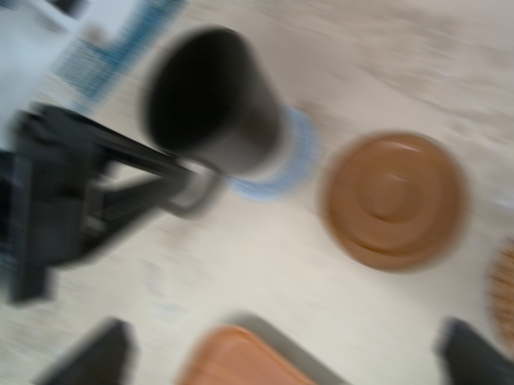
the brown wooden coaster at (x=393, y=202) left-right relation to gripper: right
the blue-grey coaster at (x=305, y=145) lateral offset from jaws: 2.2 centimetres to the right
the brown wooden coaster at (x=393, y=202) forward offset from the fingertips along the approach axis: 15.2 centimetres
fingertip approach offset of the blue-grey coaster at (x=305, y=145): 22.6 centimetres
